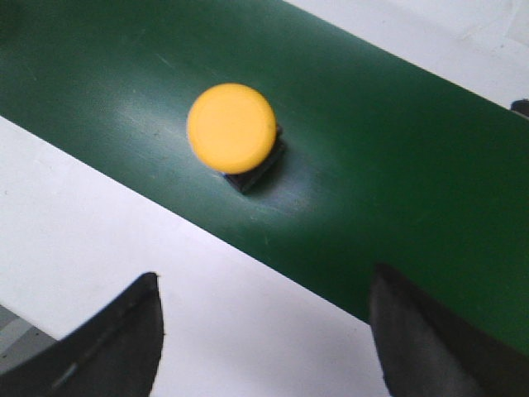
the yellow button L-R distance from jaws - 1.5 centimetres to the left
the yellow button depth along approach from the gripper tips - 6.5 centimetres
vertical aim offset for the yellow button, gripper frame - 4.0 centimetres up
